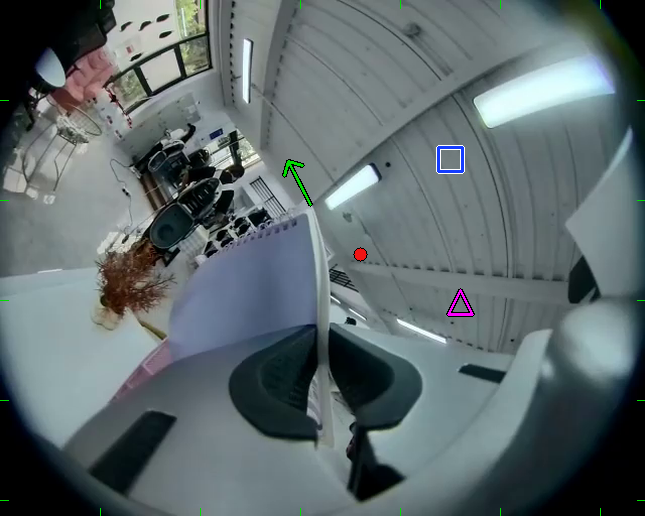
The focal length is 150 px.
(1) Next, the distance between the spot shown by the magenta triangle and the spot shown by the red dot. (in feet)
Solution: about 7.1 ft
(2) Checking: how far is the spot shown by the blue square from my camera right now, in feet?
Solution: about 3.2 ft
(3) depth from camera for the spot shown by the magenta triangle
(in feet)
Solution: about 6.0 ft
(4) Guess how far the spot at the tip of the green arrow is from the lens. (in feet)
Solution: about 9.9 ft
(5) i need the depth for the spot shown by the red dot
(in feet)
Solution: about 11.2 ft
